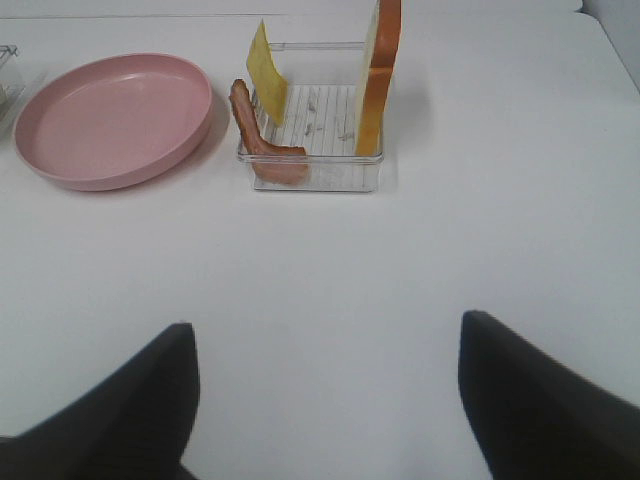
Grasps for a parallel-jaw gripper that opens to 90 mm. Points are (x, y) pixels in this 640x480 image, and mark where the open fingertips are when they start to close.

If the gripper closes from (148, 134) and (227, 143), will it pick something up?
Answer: Yes

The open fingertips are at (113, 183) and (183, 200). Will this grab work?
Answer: No

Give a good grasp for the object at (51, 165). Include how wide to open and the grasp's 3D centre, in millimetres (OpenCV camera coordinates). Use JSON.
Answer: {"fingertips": [[159, 126], [224, 138]], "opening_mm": 78, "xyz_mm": [-136, -95, 532]}

